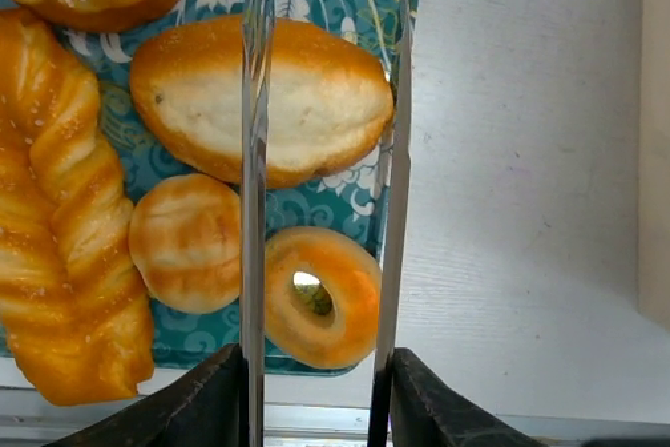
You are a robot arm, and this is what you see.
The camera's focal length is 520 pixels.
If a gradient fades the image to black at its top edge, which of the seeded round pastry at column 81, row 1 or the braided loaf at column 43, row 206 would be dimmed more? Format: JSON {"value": "the seeded round pastry"}
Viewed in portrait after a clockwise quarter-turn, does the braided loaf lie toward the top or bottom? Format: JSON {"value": "top"}
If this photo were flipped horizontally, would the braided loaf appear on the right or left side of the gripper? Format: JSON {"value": "right"}
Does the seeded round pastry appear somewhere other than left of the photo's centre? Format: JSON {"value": "no"}
